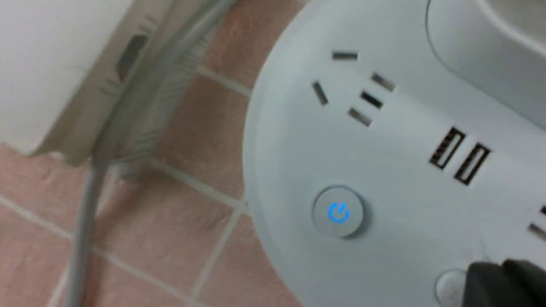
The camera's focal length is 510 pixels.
Q1. Estimate the distance that separates the surface at (48, 144) and the surface at (422, 4). Answer in a sentence.
A1. My estimate is 5.1 inches.

Q2. Camera-to-surface at (48, 144) range? Answer in a sentence.
A2. The camera is 6.7 inches from the surface at (48, 144).

Q3. Which is nearer to the camera, would you say: the surface at (466, 296) or the surface at (251, 36)? Answer in a sentence.
A3. The surface at (466, 296) is the nearer one.

Q4. Check whether the distance from the camera to the surface at (422, 4) exceeds 9.5 inches.
A4. no

Q5. Is the surface at (79, 1) more remote from the camera than the surface at (46, 165)?
A5. no

Q6. How far away from the viewer does the surface at (347, 74) sit? Tell me briefly.
A6. Roughly 6.5 inches from the viewpoint.

